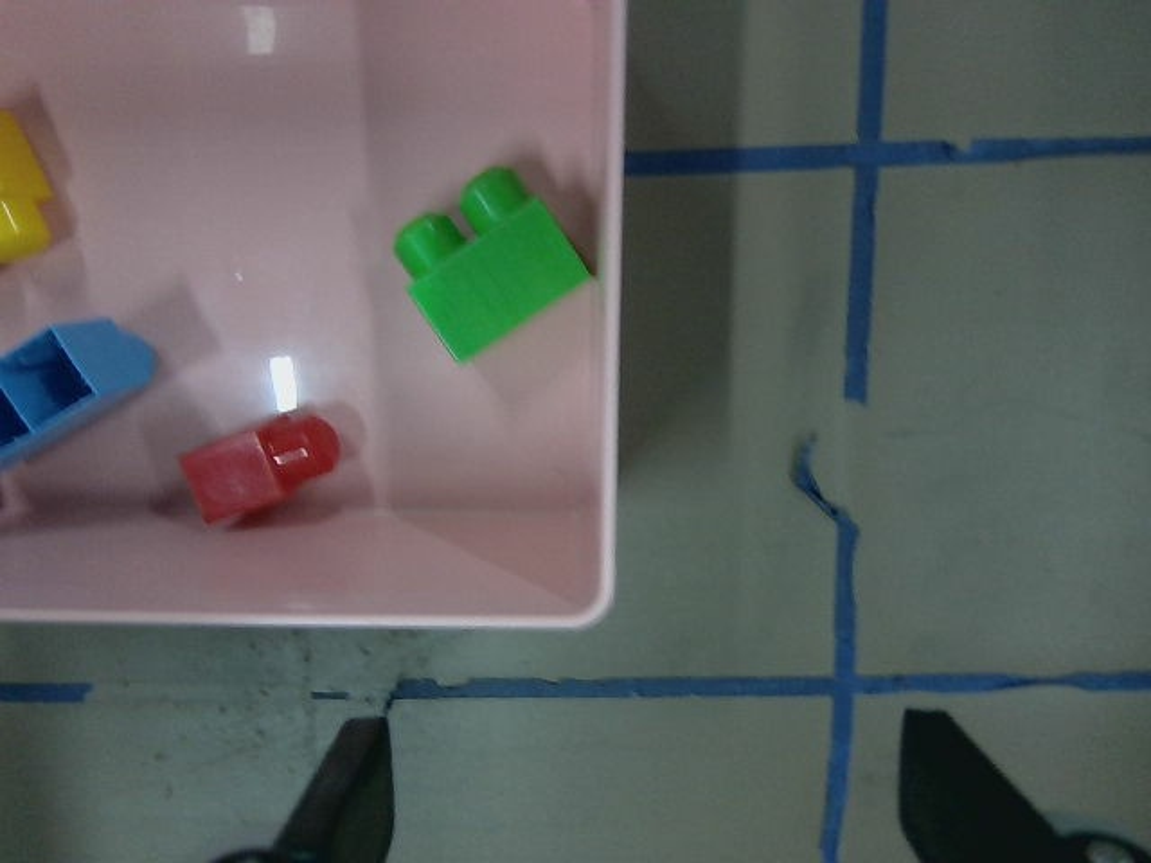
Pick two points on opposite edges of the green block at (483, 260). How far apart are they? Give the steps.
Physical size ~ 6.3 cm
Edges: (417, 306), (551, 215)
Apparent size = sqrt((551 - 417)**2 + (306 - 215)**2) = 162 px
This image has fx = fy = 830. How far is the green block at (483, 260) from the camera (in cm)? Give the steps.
Depth = focal length * physical size / apparent size = 830 * 6.3 / 162 = 32.3 cm
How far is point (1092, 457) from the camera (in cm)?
36.4
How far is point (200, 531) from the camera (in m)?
0.359
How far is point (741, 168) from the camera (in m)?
0.345
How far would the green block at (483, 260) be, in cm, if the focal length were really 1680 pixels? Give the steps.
Depth = focal length * physical size / apparent size = 1680 * 6.3 / 162 = 65.3 cm
